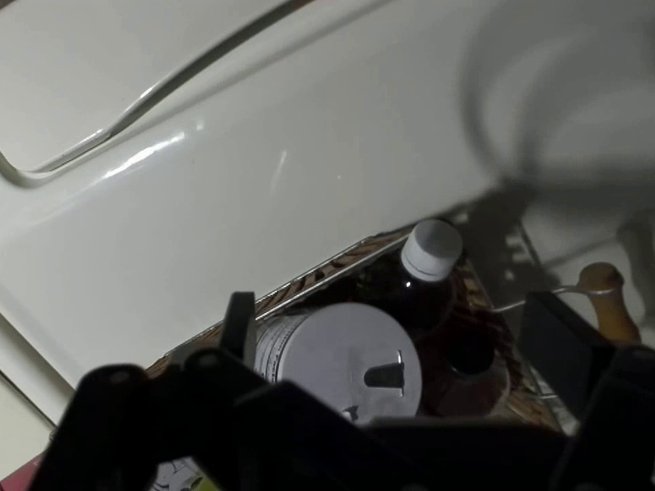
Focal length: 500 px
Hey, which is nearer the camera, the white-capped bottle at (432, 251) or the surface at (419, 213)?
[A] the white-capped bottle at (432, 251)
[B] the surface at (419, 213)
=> [A] the white-capped bottle at (432, 251)
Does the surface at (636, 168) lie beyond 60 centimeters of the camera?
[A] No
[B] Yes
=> [A] No
